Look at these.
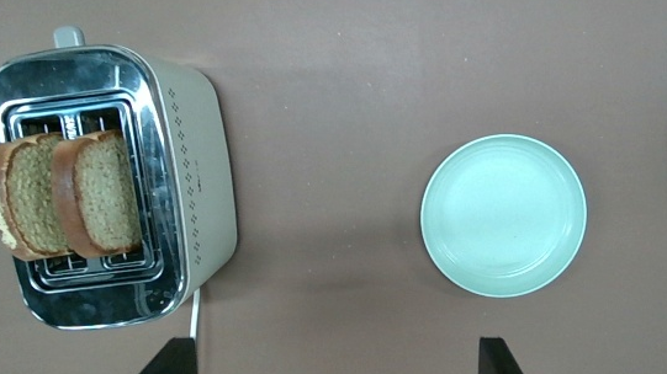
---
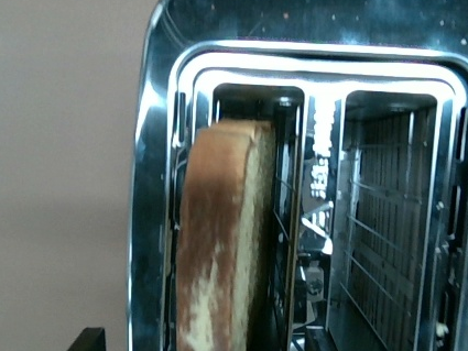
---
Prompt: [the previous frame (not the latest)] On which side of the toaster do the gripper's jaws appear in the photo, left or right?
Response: right

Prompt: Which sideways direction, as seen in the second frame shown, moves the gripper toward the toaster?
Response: right

